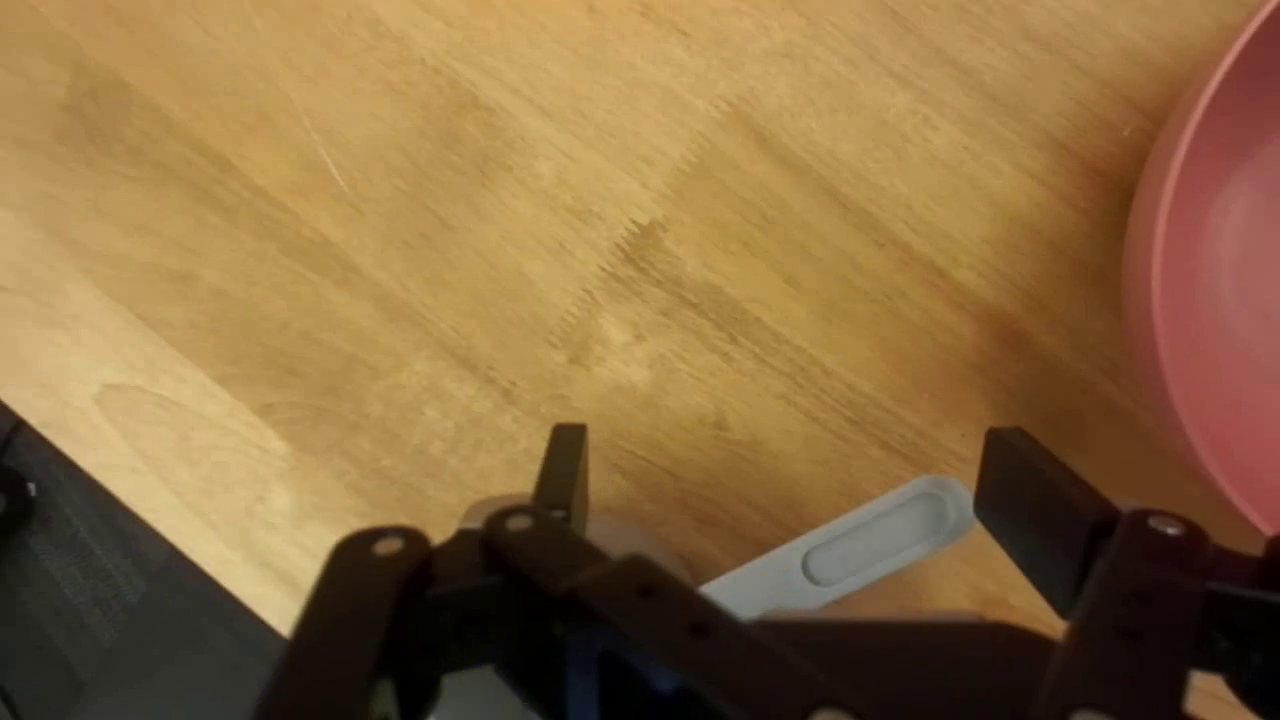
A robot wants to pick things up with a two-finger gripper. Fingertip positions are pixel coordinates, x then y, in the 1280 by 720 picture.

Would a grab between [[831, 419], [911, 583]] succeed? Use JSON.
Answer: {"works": true}

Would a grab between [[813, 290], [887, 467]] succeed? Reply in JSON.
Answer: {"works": false, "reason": "finger_hits_object"}

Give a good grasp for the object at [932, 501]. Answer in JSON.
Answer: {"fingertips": [[799, 437], [878, 596]]}

